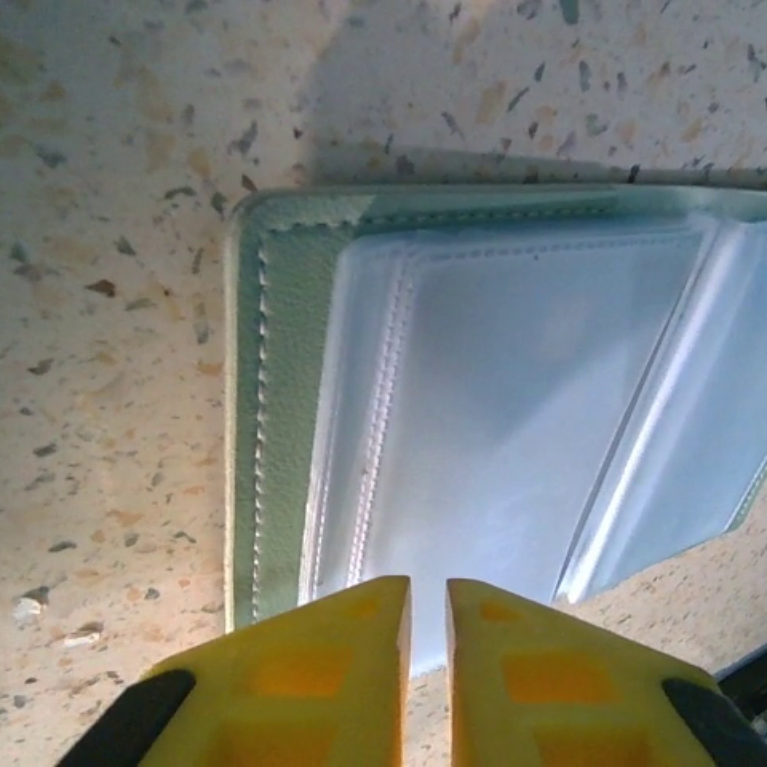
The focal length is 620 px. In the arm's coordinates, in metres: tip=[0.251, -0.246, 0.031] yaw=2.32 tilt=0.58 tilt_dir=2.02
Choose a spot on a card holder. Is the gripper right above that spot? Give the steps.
Card holder: pixel (548, 368)
Spot straight below the gripper: (380, 542)
Gap right in the picture: about 0.029 m
Gap up in the picture: about 0.026 m
Picture right, in the arm's axes = (cos(yaw), sin(yaw)) = (cos(2.32), sin(2.32)) = (-0.681, 0.732)
Picture up, in the arm's axes = (-sin(yaw), cos(yaw)) = (-0.732, -0.681)
Move = gap right * picture right + gap up * picture up = 0.029 * (-0.681, 0.732) + 0.026 * (-0.732, -0.681) = (-0.039, 0.004) m
New position = tip + move = (0.251, -0.246) + (-0.039, 0.004) = (0.212, -0.242) m
Distance to move = sqrt((-0.039)^2 + 0.004^2) = 0.039 m
Lined up (within 0.02 m)? 0.039 >= 0.02, so no
